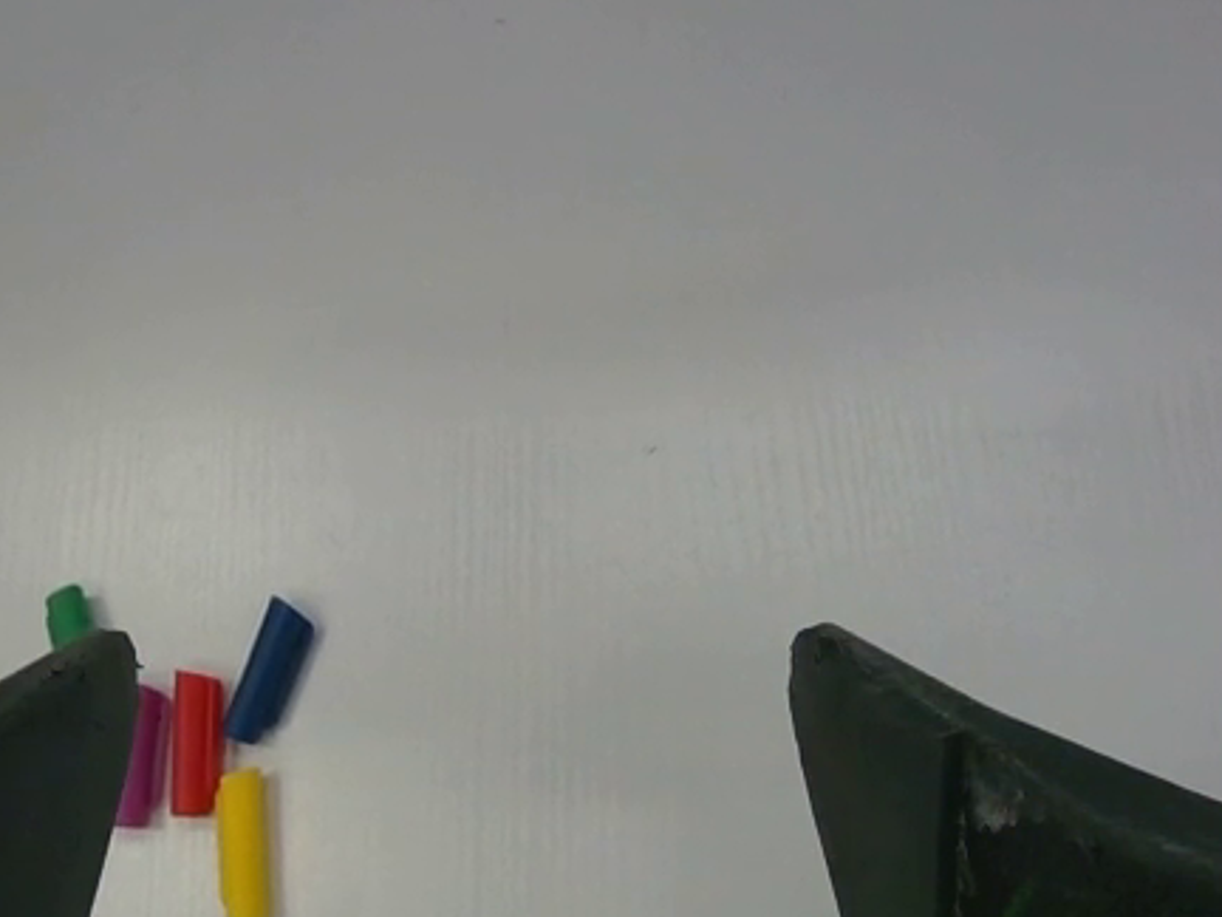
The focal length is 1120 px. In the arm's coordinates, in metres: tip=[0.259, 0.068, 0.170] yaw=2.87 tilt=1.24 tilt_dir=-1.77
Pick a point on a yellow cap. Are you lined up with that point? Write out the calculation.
Yellow cap: at (244, 887)
Where the gripper would land if it went straight down: (597, 784)
Gap right in the picture: about -0.095 m
Gap up in the picture: about -0.025 m
Picture right, in the arm's axes = (cos(yaw), sin(yaw)) = (cos(2.87), sin(2.87)) = (-0.963, 0.268)
Picture up, in the arm's axes = (-sin(yaw), cos(yaw)) = (-0.268, -0.963)
Move = gap right * picture right + gap up * picture up = -0.095 * (-0.963, 0.268) + (-0.025) * (-0.268, -0.963) = (0.098, -0.001) m
Target = tip + move = (0.259, 0.068) + (0.098, -0.001) = (0.357, 0.067) m
Length of the move = sqrt(0.098^2 + (-0.001)^2) = 0.098 m
Lined up (within 0.02 m)? 0.098 >= 0.02, so no
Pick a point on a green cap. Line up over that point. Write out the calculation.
Green cap: at (69, 609)
Where the gripper would land if it went straight down: (597, 784)
Gap right in the picture: about -0.156 m
Gap up in the picture: about 0.055 m
Picture right, in the arm's axes = (cos(yaw), sin(yaw)) = (cos(2.87), sin(2.87)) = (-0.963, 0.268)
Picture up, in the arm's axes = (-sin(yaw), cos(yaw)) = (-0.268, -0.963)
Move = gap right * picture right + gap up * picture up = -0.156 * (-0.963, 0.268) + 0.055 * (-0.268, -0.963) = (0.135, -0.095) m
Target = tip + move = (0.259, 0.068) + (0.135, -0.095) = (0.394, -0.027) m
Length of the move = sqrt(0.135^2 + (-0.095)^2) = 0.165 m
Lined up before moving (within 0.02 m)? 0.165 >= 0.02, so no
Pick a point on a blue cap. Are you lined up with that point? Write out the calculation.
Blue cap: at (284, 643)
Where the gripper would land if it went straight down: (597, 784)
Gap right in the picture: about -0.086 m
Gap up in the picture: about 0.040 m
Picture right, in the arm's axes = (cos(yaw), sin(yaw)) = (cos(2.87), sin(2.87)) = (-0.963, 0.268)
Picture up, in the arm's axes = (-sin(yaw), cos(yaw)) = (-0.268, -0.963)
Move = gap right * picture right + gap up * picture up = -0.086 * (-0.963, 0.268) + 0.040 * (-0.268, -0.963) = (0.072, -0.062) m
Target = tip + move = (0.259, 0.068) + (0.072, -0.062) = (0.331, 0.006) m
Length of the move = sqrt(0.072^2 + (-0.062)^2) = 0.095 m
Lined up (within 0.02 m)? 0.095 >= 0.02, so no
